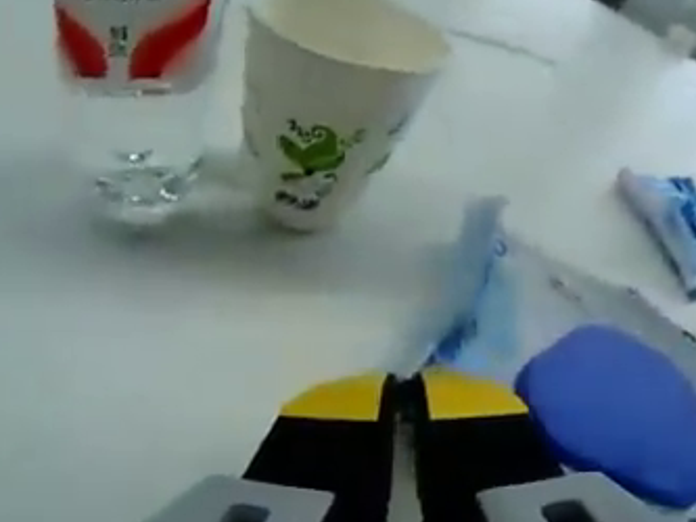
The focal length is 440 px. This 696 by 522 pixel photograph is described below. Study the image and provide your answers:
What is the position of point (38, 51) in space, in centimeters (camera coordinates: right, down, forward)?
(-18.7, -11.1, 19.2)

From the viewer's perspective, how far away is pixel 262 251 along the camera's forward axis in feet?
0.550

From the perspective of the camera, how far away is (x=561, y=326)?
6.77 inches

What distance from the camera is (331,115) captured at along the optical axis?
5.05 inches

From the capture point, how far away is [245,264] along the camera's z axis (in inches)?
6.39

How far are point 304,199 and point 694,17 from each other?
5.555 feet

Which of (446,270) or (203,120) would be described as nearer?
(203,120)

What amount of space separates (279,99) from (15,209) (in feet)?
0.386

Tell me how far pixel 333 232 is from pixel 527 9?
54.9 cm

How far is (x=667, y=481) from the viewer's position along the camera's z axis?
12.4cm

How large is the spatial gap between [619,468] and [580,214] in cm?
16.5

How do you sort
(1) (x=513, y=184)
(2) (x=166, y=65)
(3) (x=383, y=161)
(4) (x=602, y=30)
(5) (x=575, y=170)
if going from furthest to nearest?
(4) (x=602, y=30), (5) (x=575, y=170), (1) (x=513, y=184), (3) (x=383, y=161), (2) (x=166, y=65)

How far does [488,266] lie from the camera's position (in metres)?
0.186

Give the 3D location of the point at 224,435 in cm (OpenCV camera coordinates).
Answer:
(-3.8, 5.4, 12.4)

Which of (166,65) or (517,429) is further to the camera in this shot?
(166,65)

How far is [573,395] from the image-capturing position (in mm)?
146

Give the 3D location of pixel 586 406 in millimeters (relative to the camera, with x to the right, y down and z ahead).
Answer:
(86, 58, 143)

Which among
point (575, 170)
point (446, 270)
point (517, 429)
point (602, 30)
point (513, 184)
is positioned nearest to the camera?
point (517, 429)

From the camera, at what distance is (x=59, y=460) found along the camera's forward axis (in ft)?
0.333

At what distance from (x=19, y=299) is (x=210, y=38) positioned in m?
0.109

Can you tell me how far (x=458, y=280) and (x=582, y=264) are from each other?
0.285 feet

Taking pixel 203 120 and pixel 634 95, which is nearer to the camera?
pixel 203 120

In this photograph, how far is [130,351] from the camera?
129 millimetres
